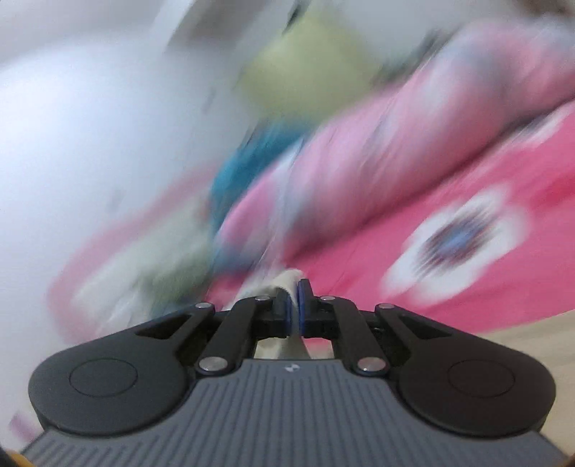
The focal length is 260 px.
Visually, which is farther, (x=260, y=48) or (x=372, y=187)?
(x=260, y=48)

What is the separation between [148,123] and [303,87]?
1293mm

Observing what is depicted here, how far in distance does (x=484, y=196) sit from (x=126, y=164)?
173.5cm

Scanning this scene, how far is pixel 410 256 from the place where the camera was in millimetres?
438

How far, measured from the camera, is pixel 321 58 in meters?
1.93

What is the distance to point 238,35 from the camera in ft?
7.97

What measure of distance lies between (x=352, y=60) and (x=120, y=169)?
6.132 feet

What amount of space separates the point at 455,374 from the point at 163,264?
4.797ft

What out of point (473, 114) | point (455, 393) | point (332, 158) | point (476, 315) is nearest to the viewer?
point (455, 393)

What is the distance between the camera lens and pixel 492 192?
39.1cm

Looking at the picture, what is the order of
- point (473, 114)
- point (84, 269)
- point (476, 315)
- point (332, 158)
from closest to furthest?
point (476, 315), point (473, 114), point (332, 158), point (84, 269)

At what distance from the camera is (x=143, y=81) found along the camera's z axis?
5.506 ft

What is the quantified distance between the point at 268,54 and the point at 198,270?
1.94 meters

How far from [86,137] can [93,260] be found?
0.80 metres

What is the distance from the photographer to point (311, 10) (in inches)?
67.34

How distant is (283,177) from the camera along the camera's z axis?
775 mm

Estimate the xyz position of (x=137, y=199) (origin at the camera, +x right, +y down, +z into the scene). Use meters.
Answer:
(-0.904, -0.130, 1.394)

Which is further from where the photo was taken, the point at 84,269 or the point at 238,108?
the point at 238,108

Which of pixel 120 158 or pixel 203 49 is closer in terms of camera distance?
pixel 120 158

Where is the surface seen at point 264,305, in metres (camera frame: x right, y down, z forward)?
(-0.010, 0.031, 0.097)

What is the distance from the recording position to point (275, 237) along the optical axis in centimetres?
82.7

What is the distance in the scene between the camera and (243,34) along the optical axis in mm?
2400

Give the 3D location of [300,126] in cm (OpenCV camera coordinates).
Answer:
(4.0, -41.2, 112.2)
